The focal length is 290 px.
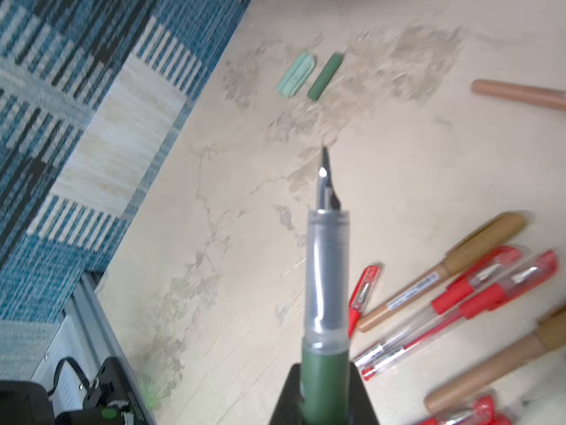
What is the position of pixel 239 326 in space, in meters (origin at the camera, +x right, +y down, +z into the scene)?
(-0.043, 0.111, 0.314)

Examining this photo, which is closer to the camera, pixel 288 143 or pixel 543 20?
pixel 543 20

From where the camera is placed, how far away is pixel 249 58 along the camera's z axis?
1.612 feet

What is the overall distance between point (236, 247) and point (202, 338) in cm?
10.0

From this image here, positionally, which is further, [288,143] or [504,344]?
[288,143]

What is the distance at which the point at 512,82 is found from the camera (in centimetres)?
21.5

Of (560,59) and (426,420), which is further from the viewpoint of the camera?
(560,59)

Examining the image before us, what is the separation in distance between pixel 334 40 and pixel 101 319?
51.5cm

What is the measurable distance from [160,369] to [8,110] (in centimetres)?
40.8

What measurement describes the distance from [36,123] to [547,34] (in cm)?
64.4

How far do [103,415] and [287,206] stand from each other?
0.293m

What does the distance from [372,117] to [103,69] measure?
1.510ft

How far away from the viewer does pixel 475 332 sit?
0.179 meters

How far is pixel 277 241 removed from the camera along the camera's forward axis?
318mm

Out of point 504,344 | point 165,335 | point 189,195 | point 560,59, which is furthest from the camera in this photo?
point 189,195

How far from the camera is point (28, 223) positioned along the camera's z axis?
1.743 ft

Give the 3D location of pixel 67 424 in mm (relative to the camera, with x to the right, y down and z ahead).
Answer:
(-213, 201, 326)

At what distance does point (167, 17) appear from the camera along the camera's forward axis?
553 millimetres

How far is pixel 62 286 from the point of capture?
0.589 metres

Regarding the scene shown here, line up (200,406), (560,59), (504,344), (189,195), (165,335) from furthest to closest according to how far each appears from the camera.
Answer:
1. (189,195)
2. (165,335)
3. (200,406)
4. (560,59)
5. (504,344)

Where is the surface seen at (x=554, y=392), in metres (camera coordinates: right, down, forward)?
(0.154, 0.096, 0.145)

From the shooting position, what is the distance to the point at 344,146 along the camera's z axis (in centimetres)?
30.4

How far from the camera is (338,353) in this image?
8.2 centimetres
